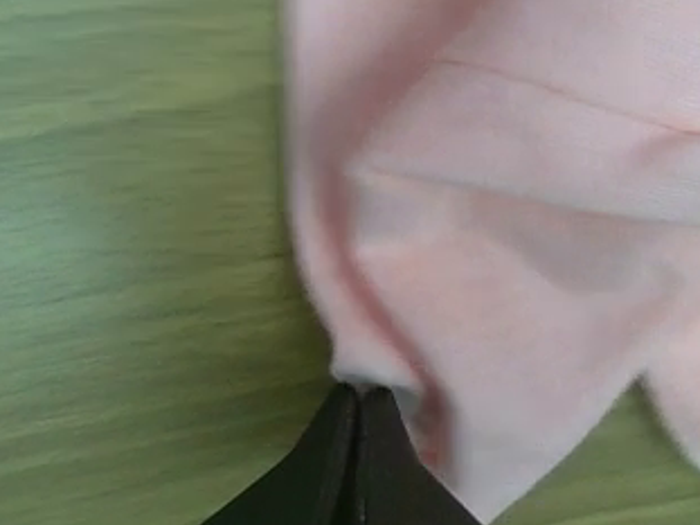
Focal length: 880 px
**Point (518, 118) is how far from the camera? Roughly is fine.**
5 inches

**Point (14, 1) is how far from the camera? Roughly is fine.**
5 inches

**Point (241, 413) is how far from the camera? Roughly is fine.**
6 inches

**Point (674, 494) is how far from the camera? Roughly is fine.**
7 inches

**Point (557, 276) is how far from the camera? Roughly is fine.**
6 inches

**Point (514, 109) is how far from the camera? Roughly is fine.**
5 inches

